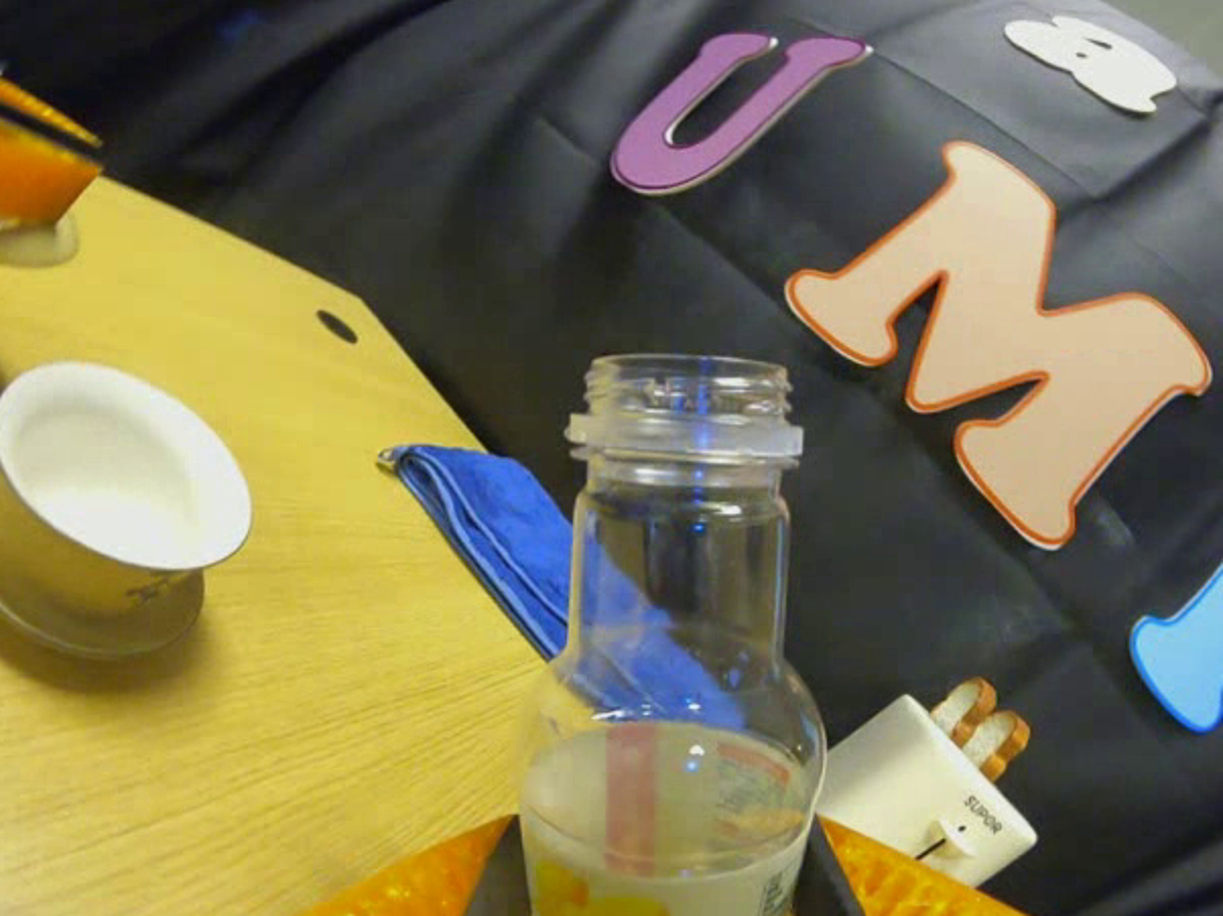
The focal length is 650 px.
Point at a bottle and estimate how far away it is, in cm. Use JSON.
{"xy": [675, 728], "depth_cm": 8.8}
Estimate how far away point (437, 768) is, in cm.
24.1
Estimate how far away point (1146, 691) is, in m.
0.464
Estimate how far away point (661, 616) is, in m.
0.089
